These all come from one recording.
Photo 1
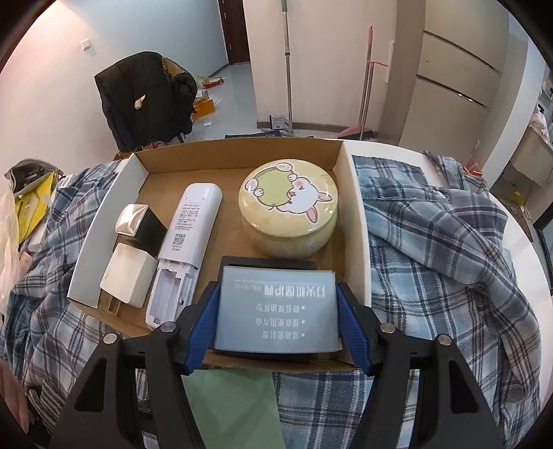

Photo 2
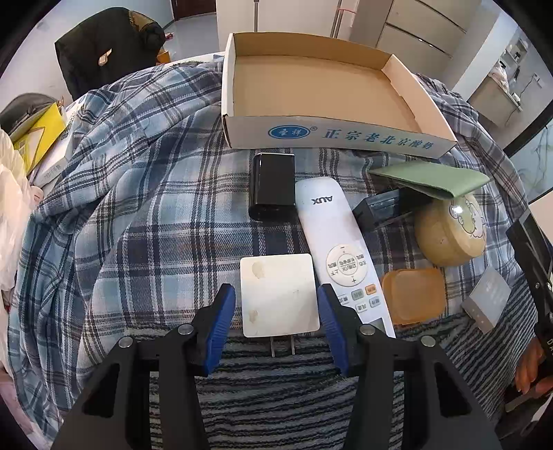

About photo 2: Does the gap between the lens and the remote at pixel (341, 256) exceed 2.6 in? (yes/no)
yes
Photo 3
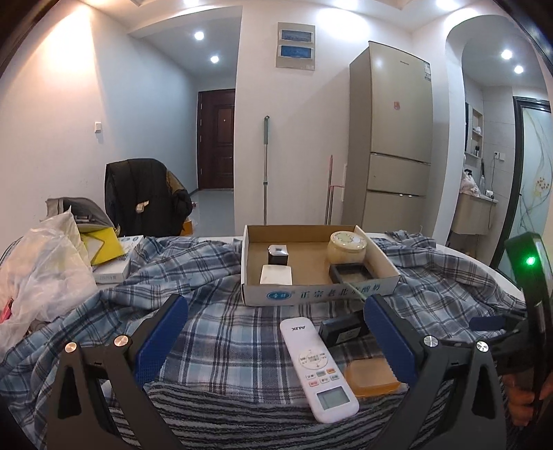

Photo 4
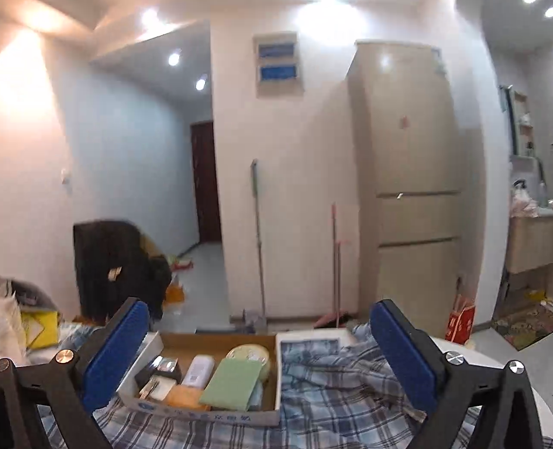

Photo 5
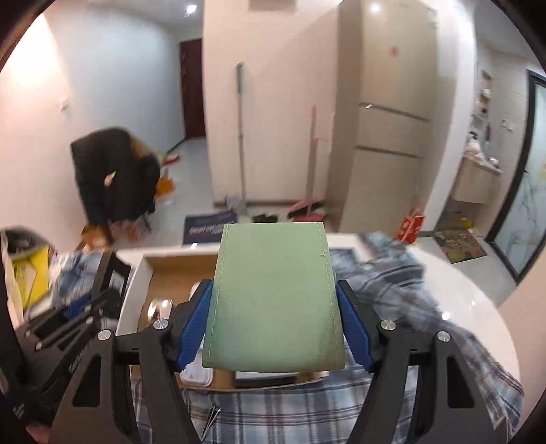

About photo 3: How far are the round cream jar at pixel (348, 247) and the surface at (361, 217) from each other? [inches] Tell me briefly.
It's about 44.9 in.
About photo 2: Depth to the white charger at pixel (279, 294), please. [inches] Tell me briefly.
The camera is 4.8 in from the white charger at pixel (279, 294).
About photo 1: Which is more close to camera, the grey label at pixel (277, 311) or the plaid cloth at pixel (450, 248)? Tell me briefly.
The grey label sits closer.
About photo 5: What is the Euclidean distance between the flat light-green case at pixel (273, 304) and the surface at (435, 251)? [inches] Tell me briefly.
74.3 in or so.
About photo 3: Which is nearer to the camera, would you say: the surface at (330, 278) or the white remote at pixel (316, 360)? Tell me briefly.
Looks like the white remote at pixel (316, 360).
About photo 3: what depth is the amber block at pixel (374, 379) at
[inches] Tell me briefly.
6.0 in, roughly.
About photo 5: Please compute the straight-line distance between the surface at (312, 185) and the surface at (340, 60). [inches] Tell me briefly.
Around 37.1 in, point to point.
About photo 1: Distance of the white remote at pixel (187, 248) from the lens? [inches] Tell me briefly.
Looks like 6.3 in.
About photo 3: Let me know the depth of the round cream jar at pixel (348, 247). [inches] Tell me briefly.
Depth: 13.8 in.
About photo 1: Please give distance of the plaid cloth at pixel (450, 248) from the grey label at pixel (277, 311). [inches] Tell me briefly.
Around 6.2 in, point to point.
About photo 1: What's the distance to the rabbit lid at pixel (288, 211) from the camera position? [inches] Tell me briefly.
The rabbit lid at pixel (288, 211) sits about 5.3 in away.
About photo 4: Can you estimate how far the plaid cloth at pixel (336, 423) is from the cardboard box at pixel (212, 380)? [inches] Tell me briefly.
Approximately 7.5 in.
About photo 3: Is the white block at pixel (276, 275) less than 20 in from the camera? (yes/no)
yes
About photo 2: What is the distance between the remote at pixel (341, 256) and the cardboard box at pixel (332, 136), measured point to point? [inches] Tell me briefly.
3.7 in or so.
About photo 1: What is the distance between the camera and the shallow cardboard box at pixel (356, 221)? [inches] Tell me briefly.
That's 5.5 in.
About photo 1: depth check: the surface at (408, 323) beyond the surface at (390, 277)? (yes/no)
no
